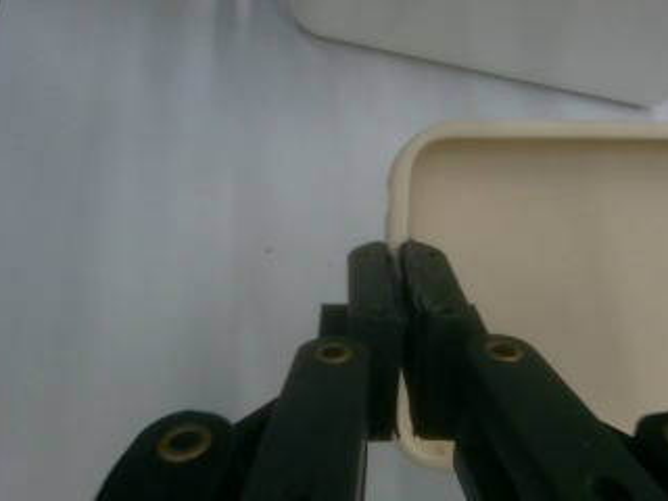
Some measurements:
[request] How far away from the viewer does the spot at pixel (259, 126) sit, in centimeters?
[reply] 20.5 centimeters
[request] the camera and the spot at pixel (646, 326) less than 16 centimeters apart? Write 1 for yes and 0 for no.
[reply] 1
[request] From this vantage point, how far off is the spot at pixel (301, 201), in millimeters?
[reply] 195 millimeters
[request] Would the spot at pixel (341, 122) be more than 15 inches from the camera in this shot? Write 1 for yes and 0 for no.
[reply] 0
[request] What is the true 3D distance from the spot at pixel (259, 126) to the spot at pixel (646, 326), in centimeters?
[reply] 16.6 centimeters
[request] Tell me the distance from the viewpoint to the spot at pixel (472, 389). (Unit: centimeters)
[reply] 6.2 centimeters
